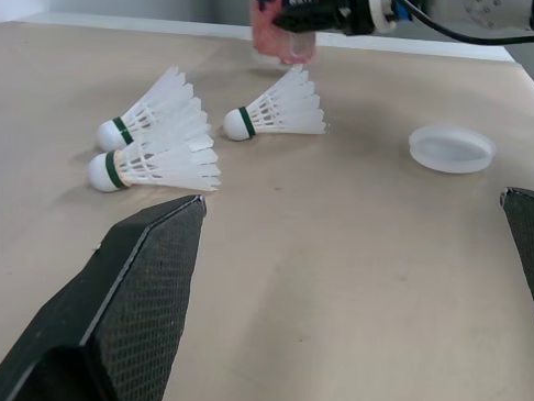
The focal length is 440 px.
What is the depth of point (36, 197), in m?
0.28
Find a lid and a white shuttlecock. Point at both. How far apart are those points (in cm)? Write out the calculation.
Lid: pixel (444, 147), depth ≈ 35.4 cm
White shuttlecock: pixel (288, 108), depth ≈ 36.3 cm
Difference across the image ≈ 13.2 cm
Depth difference = 36.3 − 35.4 = 0.9 cm
Straight-line distance = √(difference across the image² + depth difference²) = √(13.2² + 0.9²) = 13.2 cm
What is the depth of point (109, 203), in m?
0.28
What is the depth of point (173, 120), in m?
0.32
